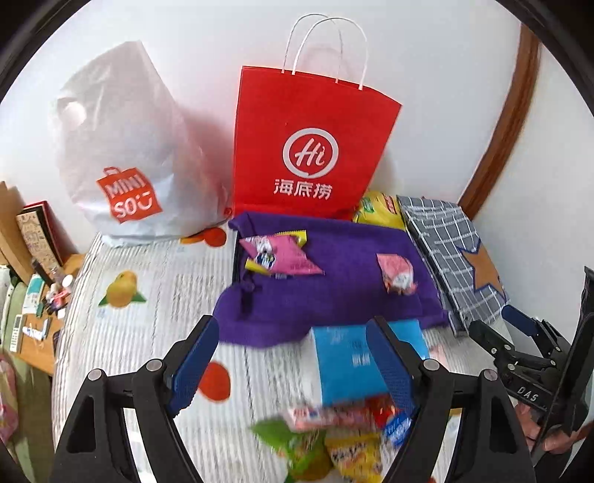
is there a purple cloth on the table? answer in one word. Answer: yes
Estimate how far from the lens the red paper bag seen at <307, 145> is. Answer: The camera is 30.2 cm from the red paper bag seen at <307, 145>.
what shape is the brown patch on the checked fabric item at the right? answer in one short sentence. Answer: it's shaped like a star.
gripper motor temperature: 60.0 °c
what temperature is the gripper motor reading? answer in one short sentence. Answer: the gripper motor is reading 60.0 °c.
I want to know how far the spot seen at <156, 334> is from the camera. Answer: 24.7 cm or so.
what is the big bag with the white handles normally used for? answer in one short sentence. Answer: it's normally used for carrying shopping or takeaway.
